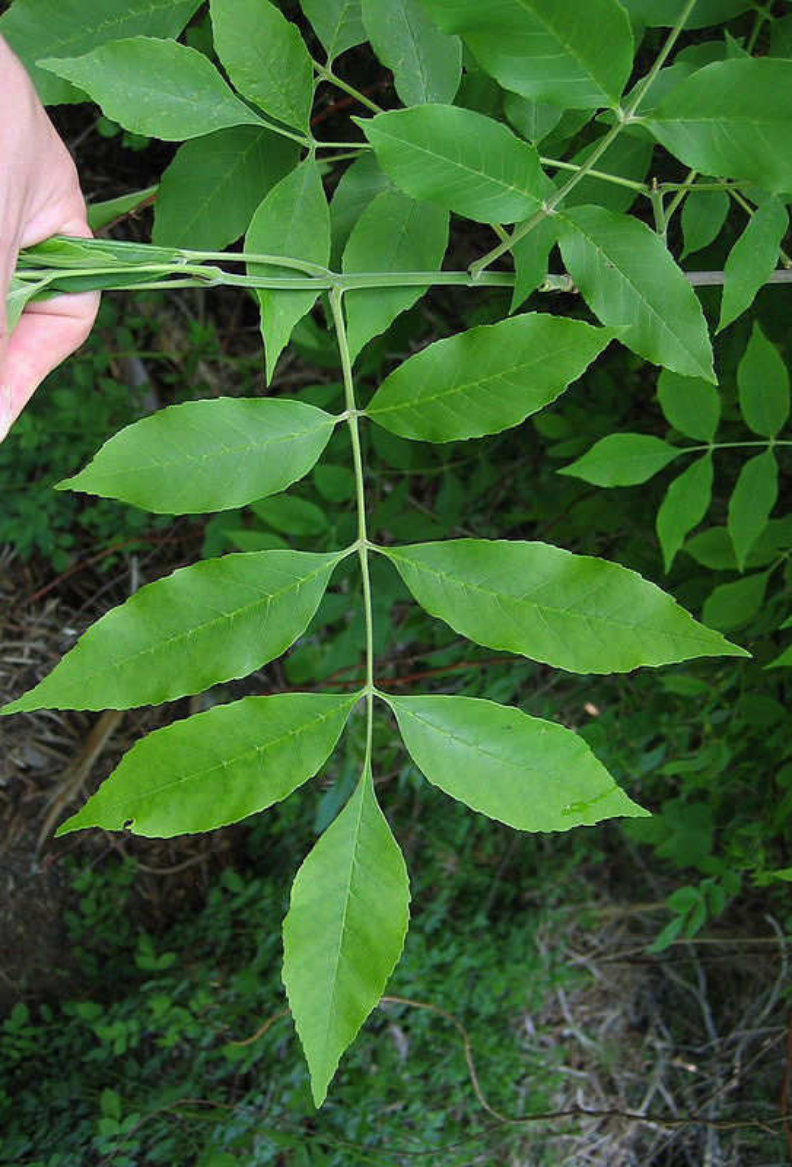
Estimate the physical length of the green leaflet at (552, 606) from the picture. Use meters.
Approx. 0.100 m
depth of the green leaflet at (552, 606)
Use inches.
Approx. 16.3 in
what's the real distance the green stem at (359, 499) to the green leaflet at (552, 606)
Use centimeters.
Approx. 6.8 cm
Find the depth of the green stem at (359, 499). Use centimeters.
Approx. 44.7 cm
